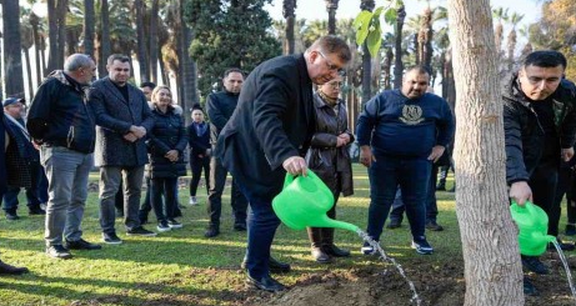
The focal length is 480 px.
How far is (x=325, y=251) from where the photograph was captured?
4.44m

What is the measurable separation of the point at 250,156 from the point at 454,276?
1810 millimetres

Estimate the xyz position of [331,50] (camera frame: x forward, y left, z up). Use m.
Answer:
(3.30, -0.30, 0.69)

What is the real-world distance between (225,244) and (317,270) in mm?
1399

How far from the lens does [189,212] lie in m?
7.45

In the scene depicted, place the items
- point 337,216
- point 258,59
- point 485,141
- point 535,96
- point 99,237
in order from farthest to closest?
point 258,59, point 337,216, point 99,237, point 535,96, point 485,141

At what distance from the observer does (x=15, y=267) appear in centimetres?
401

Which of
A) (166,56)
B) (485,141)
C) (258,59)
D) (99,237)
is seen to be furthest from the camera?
(166,56)

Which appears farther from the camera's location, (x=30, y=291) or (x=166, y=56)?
(x=166, y=56)

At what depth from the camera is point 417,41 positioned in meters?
37.7

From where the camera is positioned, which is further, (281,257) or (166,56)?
(166,56)

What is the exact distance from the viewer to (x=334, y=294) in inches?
128

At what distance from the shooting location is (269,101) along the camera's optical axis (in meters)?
3.24

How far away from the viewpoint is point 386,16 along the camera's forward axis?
7.64 feet

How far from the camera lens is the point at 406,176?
4.48 metres

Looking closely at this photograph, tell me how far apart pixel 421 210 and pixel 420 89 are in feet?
3.75

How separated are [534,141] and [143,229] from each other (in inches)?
168

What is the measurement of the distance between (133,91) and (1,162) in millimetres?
1651

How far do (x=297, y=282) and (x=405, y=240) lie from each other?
189 centimetres

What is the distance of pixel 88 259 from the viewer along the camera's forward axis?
14.8 ft

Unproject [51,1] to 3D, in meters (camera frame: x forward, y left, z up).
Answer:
(23.73, 10.85, 6.96)

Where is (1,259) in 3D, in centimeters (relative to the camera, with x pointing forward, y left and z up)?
(456, 257, -97)

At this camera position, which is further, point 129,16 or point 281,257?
point 129,16
